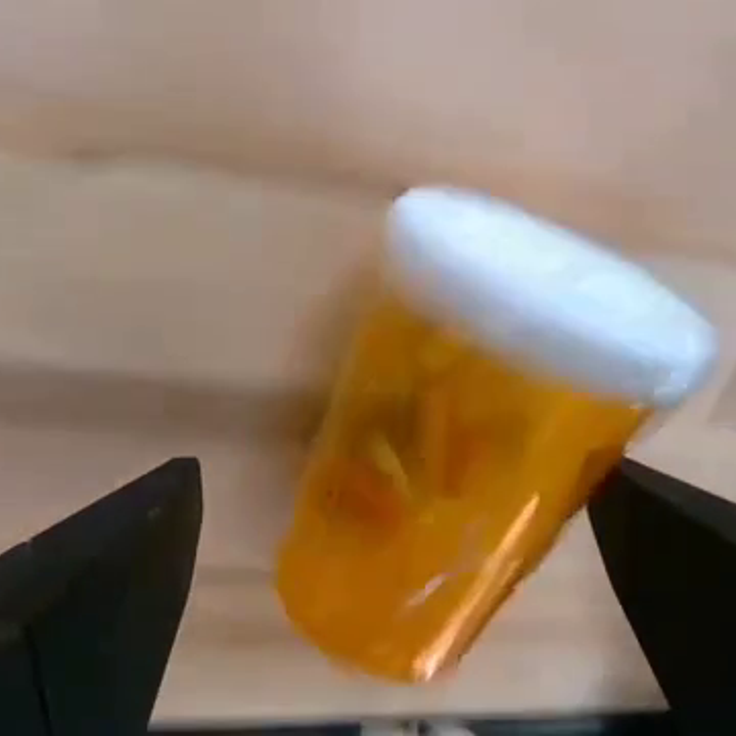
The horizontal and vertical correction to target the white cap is 2.1cm right and 3.0cm up.
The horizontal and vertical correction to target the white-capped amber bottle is 1.6cm right and 2.6cm up.
